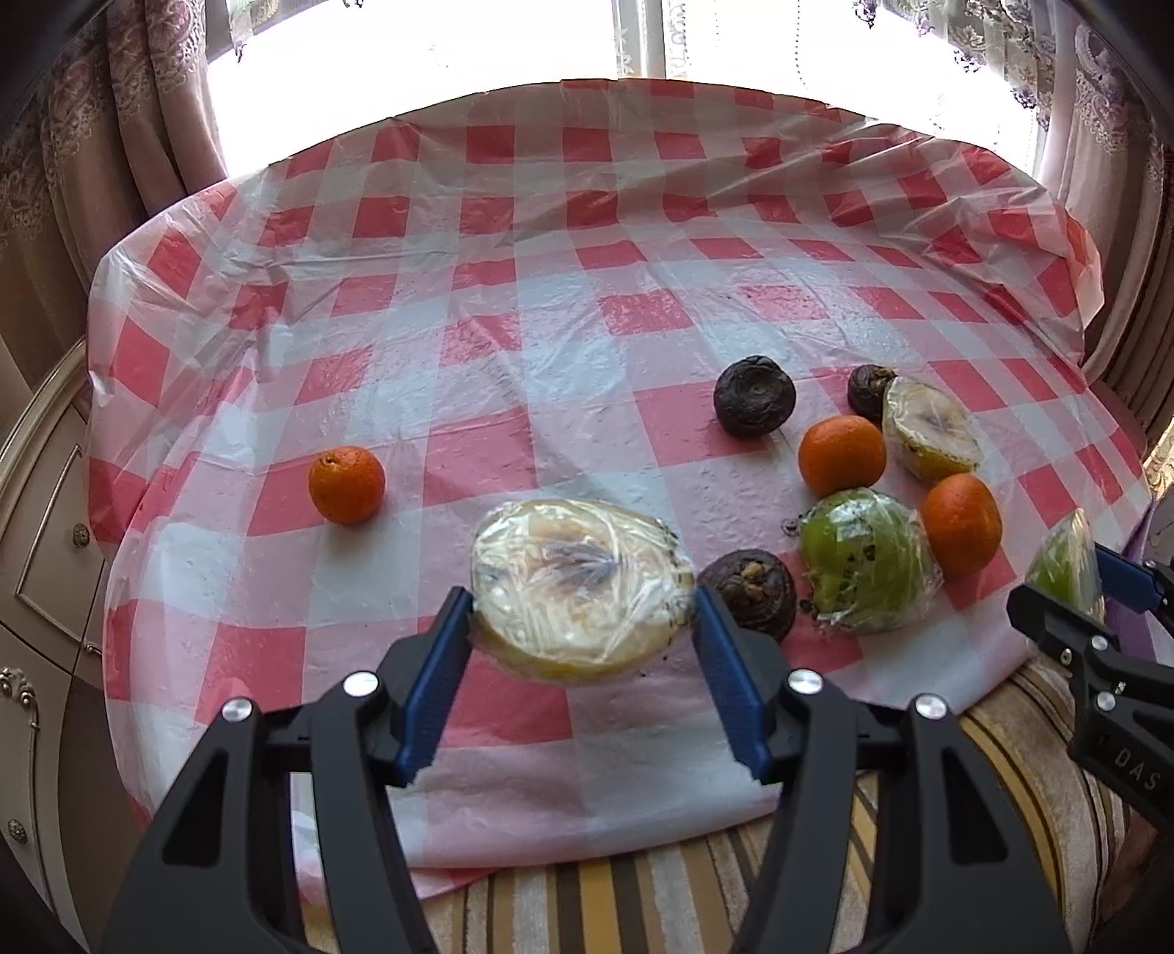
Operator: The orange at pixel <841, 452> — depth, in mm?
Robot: about 163 millimetres
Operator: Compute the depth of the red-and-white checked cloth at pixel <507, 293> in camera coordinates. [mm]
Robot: about 328 millimetres
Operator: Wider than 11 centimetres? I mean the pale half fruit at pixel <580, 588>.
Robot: no
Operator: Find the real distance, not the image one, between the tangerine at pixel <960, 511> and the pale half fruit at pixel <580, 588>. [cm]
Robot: about 15.5 centimetres
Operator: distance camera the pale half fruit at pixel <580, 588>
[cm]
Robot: about 11.2 centimetres
